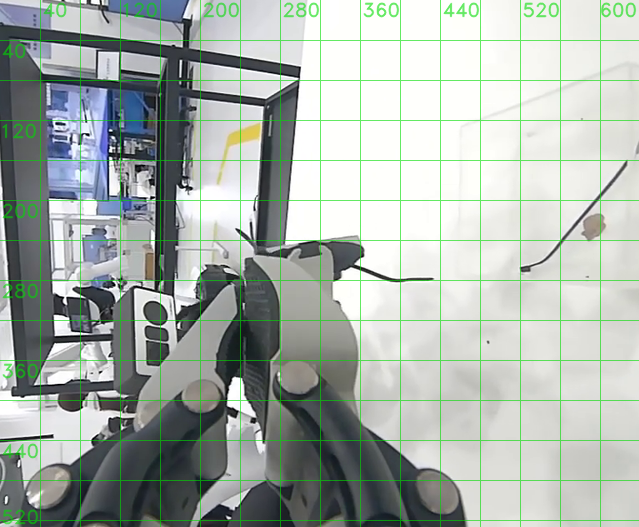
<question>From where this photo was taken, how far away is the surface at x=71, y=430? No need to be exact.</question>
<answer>Approximately 3363 mm</answer>
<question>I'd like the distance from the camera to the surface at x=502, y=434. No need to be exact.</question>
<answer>Approximately 279 mm</answer>
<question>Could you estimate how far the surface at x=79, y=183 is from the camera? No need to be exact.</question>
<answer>Approximately 3429 mm</answer>
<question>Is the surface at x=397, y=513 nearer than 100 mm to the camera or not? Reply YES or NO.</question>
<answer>YES</answer>
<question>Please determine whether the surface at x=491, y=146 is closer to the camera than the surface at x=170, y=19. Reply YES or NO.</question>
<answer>YES</answer>
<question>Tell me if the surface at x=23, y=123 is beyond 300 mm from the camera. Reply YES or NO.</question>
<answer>YES</answer>
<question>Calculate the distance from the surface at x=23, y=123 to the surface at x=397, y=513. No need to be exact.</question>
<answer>Approximately 957 mm</answer>
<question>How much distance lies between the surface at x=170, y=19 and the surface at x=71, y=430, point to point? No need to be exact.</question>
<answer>Approximately 3839 mm</answer>
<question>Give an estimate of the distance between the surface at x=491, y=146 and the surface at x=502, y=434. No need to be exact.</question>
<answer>Approximately 192 mm</answer>
